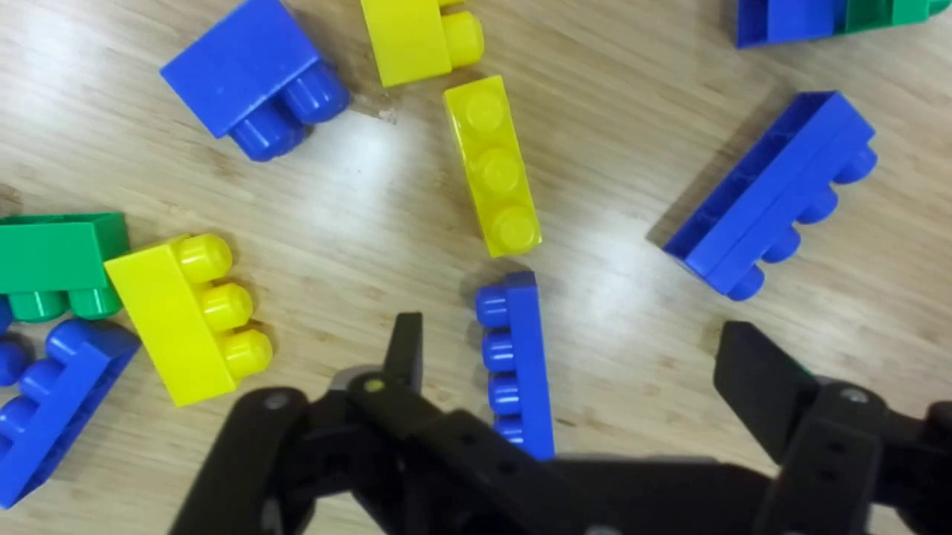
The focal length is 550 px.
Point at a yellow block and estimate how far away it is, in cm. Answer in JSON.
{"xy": [187, 313], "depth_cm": 31.0}
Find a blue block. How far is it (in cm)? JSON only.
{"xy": [259, 88], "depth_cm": 25.2}
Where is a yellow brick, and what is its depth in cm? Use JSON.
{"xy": [428, 43], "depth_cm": 27.2}
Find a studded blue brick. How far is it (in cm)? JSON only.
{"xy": [68, 381], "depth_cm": 30.4}
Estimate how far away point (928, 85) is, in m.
0.34
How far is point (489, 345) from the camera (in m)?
0.33
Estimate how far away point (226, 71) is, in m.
0.25
